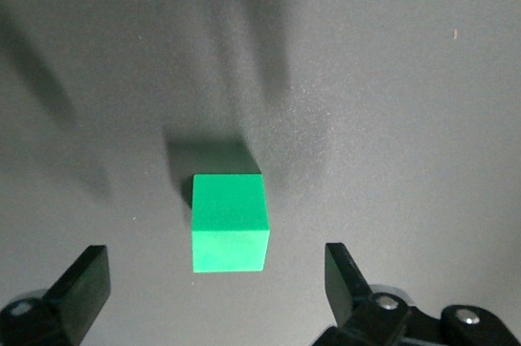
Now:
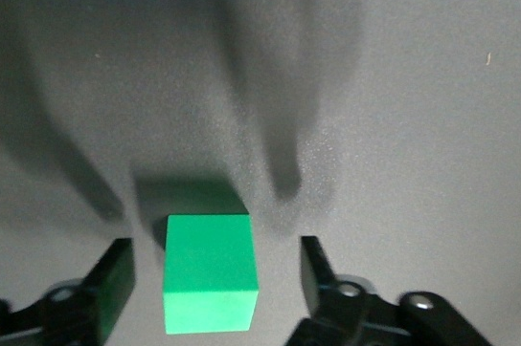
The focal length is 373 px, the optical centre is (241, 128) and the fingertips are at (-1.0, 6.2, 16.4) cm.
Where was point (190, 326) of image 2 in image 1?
[213, 264]
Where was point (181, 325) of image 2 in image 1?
[206, 262]
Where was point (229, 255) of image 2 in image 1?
[245, 205]
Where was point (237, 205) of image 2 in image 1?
[252, 165]
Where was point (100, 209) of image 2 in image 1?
[137, 170]
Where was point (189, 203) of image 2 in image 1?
[211, 163]
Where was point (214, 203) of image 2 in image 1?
[232, 163]
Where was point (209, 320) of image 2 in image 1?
[229, 258]
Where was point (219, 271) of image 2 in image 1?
[237, 216]
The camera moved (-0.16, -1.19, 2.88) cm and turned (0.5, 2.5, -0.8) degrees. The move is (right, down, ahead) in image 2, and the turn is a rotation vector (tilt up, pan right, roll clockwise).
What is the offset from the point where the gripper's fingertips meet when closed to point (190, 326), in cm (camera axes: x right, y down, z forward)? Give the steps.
In image 1: (213, 264)
Lens distortion: small
With the camera's turn undone = (213, 264) rotated by (-0.5, -2.5, 0.8) degrees = (195, 268)
Disparity in y = 268 - 326 = -58 px
Pixels from centre = 268 - 128 = 140 px
Depth = (focal length · move down - pixels from centre · move ahead) / disparity = (373 · (-1.19) - 140 · 2.88) / (-58) = (-443.87 - 403.2) / (-58) = -847.07 / (-58) = 14.6 cm
Right of the camera = (x - centre x) · depth / focal length = (190 - 241) · 14.6 / 373 = -2.0 cm
Down from the camera = (y - centre y) · depth / focal length = (326 - 128) · 14.6 / 373 = 7.8 cm
From the fingertips = (right, down, depth) - fingertips = (-2.0, 7.8, 14.6) - (-1.0, 6.2, 16.4) = (-1.0, 1.6, -1.8) cm
Between the fingers? maybe
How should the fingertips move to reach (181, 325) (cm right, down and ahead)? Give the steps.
In image 1: (206, 262)
Lens distortion: small
With the camera's turn undone = (206, 262) rotated by (-0.5, -2.5, 0.8) degrees = (187, 266)
Disparity in y = 266 - 325 = -59 px
Pixels from centre = 266 - 128 = 138 px
Depth = (focal length · move down - pixels from centre · move ahead) / disparity = (373 · (-1.19) - 138 · 2.88) / (-59) = (-443.87 - 397.44) / (-59) = -841.31 / (-59) = 14.3 cm
Right of the camera = (x - centre x) · depth / focal length = (181 - 241) · 14.3 / 373 = -2.3 cm
Down from the camera = (y - centre y) · depth / focal length = (325 - 128) · 14.3 / 373 = 7.6 cm
From the fingertips = (right, down, depth) - fingertips = (-2.3, 7.6, 14.3) - (-1.0, 6.2, 16.4) = (-1.3, 1.4, -2.1) cm
Between the fingers? maybe
